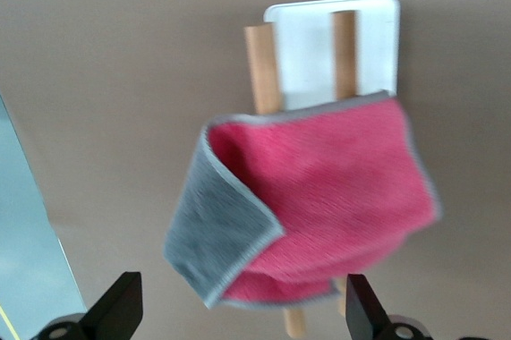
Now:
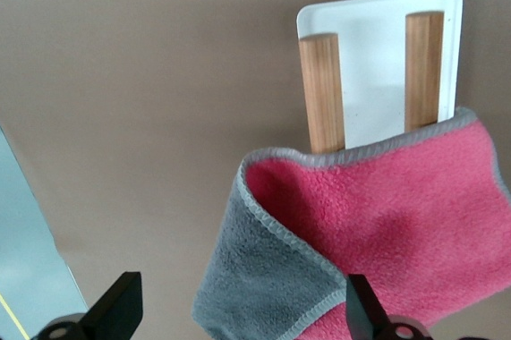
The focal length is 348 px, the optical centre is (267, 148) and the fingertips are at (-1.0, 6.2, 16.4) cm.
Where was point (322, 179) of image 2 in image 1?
[264, 134]
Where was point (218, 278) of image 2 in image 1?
[184, 217]
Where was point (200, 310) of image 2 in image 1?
[169, 248]
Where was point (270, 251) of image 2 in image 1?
[222, 194]
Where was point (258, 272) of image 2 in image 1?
[214, 212]
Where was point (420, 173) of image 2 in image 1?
[341, 135]
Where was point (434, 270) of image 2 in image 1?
[351, 212]
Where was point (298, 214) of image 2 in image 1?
[245, 164]
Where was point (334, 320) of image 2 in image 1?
[273, 252]
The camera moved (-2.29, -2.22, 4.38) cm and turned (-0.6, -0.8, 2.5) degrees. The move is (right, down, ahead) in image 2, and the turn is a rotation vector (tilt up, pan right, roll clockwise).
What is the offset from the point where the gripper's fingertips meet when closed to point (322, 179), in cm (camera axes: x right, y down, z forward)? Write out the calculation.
Same point in image 1: (264, 134)
Lens distortion: small
With the camera's turn undone = (264, 134) rotated by (0.6, 0.8, -2.5) degrees = (268, 130)
Disparity in x = 268 - 322 = -54 px
Pixels from centre = 268 - 267 = 1 px
Depth = (focal length * move right - pixels from centre * move ahead) / disparity = (348 * (-2.29) - 1 * 4.38) / (-54) = (-796.92 - 4.38) / (-54) = -801.3 / (-54) = 14.8 cm
Right of the camera = (x - centre x) * depth / focal length = (322 - 267) * 14.8 / 348 = 2.3 cm
Down from the camera = (y - centre y) * depth / focal length = (179 - 148) * 14.8 / 348 = 1.3 cm
Offset = (right, down, depth) - fingertips = (2.3, 1.3, 14.8) - (-1.0, 6.2, 16.4) = (3.3, -4.9, -1.6) cm
Between the fingers? no
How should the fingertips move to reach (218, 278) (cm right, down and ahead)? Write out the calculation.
Same point in image 1: (184, 217)
Lens distortion: small
With the camera's turn undone = (184, 217) rotated by (0.6, 0.8, -2.5) degrees = (192, 216)
Disparity in y = 216 - 278 = -62 px
Pixels from centre = 216 - 148 = 68 px
Depth = (focal length * move down - pixels from centre * move ahead) / disparity = (348 * (-2.22) - 68 * 4.38) / (-62) = (-772.56 - 297.84) / (-62) = -1070.4 / (-62) = 17.3 cm
Right of the camera = (x - centre x) * depth / focal length = (218 - 267) * 17.3 / 348 = -2.4 cm
Down from the camera = (y - centre y) * depth / focal length = (278 - 148) * 17.3 / 348 = 6.5 cm
Offset = (right, down, depth) - fingertips = (-2.4, 6.5, 17.3) - (-1.0, 6.2, 16.4) = (-1.4, 0.3, 0.9) cm
Between the fingers? maybe
